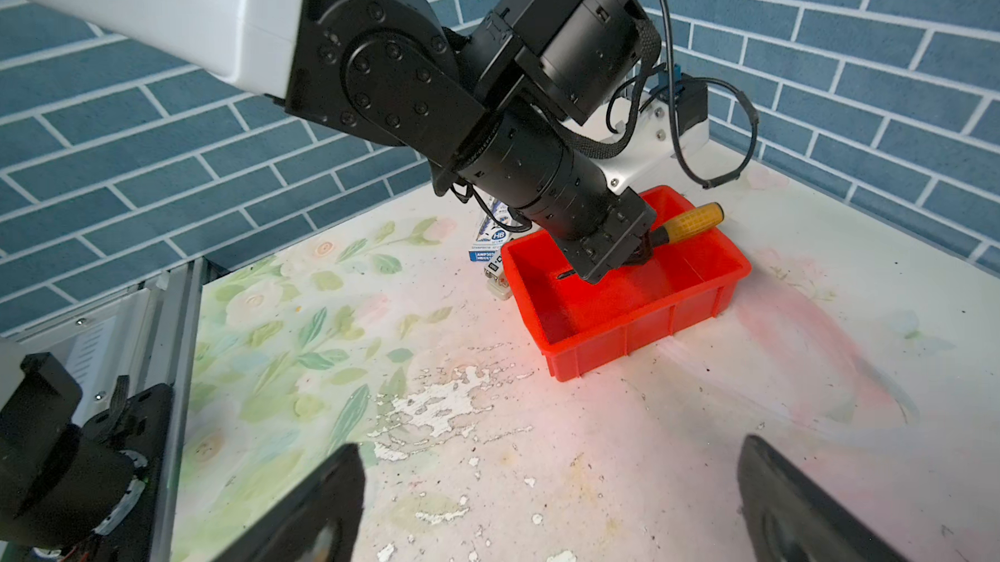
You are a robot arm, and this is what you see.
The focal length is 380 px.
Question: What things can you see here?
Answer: A black and white robot arm, an open container, a tool with a handle, a small printed box, some cables, a worn tabletop and brick-patterned walls.

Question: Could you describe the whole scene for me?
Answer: A black and white robot arm reaches over a red plastic bin, where a yellow-handled tool rests at the gripper. The bin sits on a pale, floral-patterned surface whose coating has worn away in patches. Behind it are walls with a blue-grey brick pattern and white lines.

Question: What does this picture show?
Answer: It shows a robot arm working over an open container on a worn floral surface in a corner with brick-patterned walls.

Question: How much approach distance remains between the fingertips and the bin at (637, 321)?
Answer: roughly 7.5 inches

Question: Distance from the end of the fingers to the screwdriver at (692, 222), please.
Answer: roughly 11.6 inches

